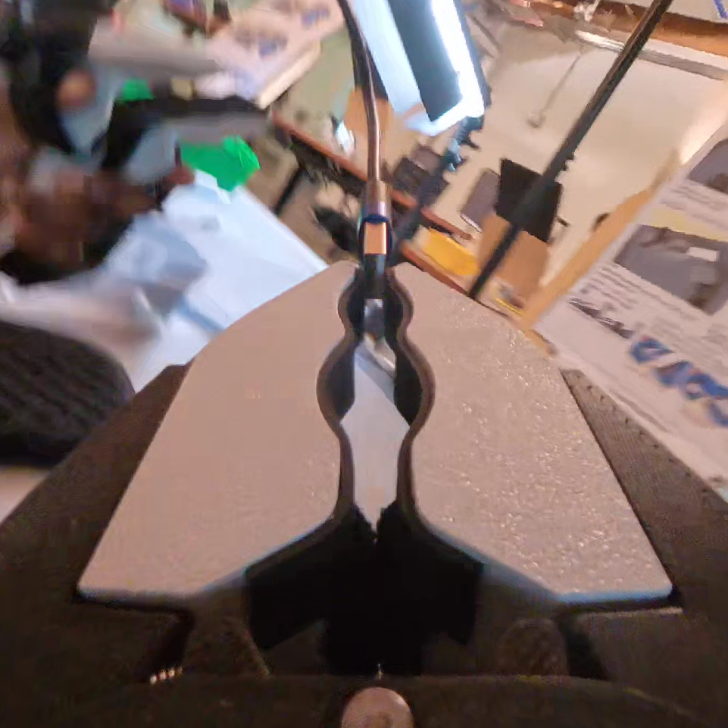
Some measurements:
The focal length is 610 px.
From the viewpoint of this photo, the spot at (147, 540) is 3 in away.
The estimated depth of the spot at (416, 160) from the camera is 156 in.
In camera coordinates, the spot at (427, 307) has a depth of 4 in.
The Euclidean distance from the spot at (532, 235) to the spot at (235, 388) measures 86 in.
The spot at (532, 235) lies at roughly 84 in from the camera.
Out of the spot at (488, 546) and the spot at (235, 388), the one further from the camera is the spot at (235, 388).
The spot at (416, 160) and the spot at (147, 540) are 163 in apart.
